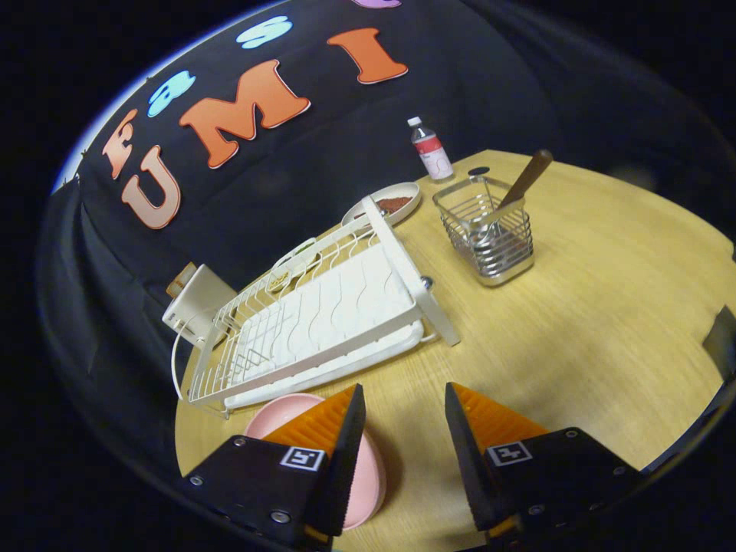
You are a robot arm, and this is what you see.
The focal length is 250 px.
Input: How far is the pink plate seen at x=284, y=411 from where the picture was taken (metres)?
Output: 0.235
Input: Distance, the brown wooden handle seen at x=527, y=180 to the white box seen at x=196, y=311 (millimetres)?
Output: 616
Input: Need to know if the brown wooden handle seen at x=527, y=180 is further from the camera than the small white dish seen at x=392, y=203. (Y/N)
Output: N
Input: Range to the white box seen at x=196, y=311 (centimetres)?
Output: 46.2
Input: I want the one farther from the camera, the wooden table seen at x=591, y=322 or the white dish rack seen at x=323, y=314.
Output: white dish rack
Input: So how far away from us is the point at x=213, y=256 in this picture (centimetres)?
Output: 72.7
